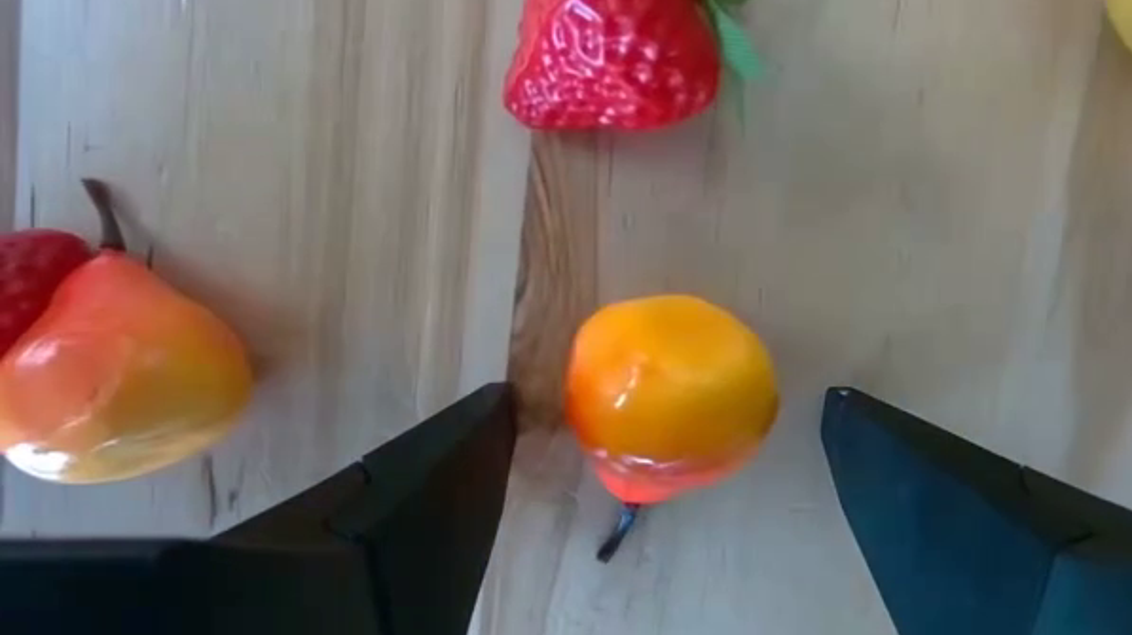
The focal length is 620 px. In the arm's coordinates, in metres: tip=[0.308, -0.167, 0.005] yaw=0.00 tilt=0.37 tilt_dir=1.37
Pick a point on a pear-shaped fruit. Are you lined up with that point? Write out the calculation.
Pear-shaped fruit: at (118, 383)
Going straight down, the gripper lands at: (667, 422)
Offset right in the picture ≈ -0.077 m
Offset up in the picture ≈ 0.010 m
Picture right, in the arm's axes = (cos(yaw), sin(yaw)) = (cos(0.00), sin(0.00)) = (1.000, 0.000)
Picture up, in the arm's axes = (-sin(yaw), cos(yaw)) = (0.000, 1.000)
Move = offset right × picture right + offset up × picture up = -0.077 × (1.000, 0.000) + 0.010 × (0.000, 1.000) = (-0.077, 0.010) m
Target = tip + move = (0.308, -0.167) + (-0.077, 0.010) = (0.231, -0.157) m
Length of the move = √((-0.077)² + 0.010²) = 0.078 m
Lined up (within 0.02 m)? 0.078 ≥ 0.02, so no
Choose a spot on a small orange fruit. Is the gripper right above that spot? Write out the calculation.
Small orange fruit: at (672, 395)
Going straight down, the gripper lands at: (667, 422)
Offset right in the picture ≈ -0.004 m
Offset up in the picture ≈ 0.008 m
Picture right, in the arm's axes = (cos(yaw), sin(yaw)) = (cos(0.00), sin(0.00)) = (1.000, 0.000)
Picture up, in the arm's axes = (-sin(yaw), cos(yaw)) = (0.000, 1.000)
Move = offset right × picture right + offset up × picture up = -0.004 × (1.000, 0.000) + 0.008 × (0.000, 1.000) = (-0.004, 0.008) m
Target = tip + move = (0.308, -0.167) + (-0.004, 0.008) = (0.304, -0.159) m
Length of the move = √((-0.004)² + 0.008²) = 0.009 m
Lined up (within 0.02 m)? 0.009 < 0.02, so yes
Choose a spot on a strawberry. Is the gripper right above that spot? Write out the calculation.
Strawberry: at (613, 54)
Going straight down, the gripper lands at: (667, 422)
Offset right in the picture ≈ -0.012 m
Offset up in the picture ≈ 0.051 m
Picture right, in the arm's axes = (cos(yaw), sin(yaw)) = (cos(0.00), sin(0.00)) = (1.000, 0.000)
Picture up, in the arm's axes = (-sin(yaw), cos(yaw)) = (0.000, 1.000)
Move = offset right × picture right + offset up × picture up = -0.012 × (1.000, 0.000) + 0.051 × (0.000, 1.000) = (-0.012, 0.051) m
Target = tip + move = (0.308, -0.167) + (-0.012, 0.051) = (0.296, -0.116) m
Length of the move = √((-0.012)² + 0.051²) = 0.052 m
Lined up (within 0.02 m)? 0.052 ≥ 0.02, so no
